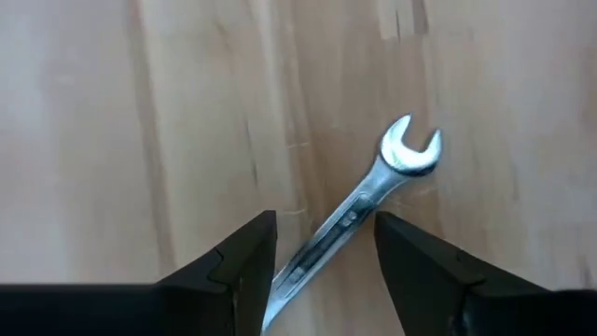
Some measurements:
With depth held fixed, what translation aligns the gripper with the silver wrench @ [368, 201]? Move 1.5 cm right and 0.6 cm up.
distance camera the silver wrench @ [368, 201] Estimated at 11.1 cm.
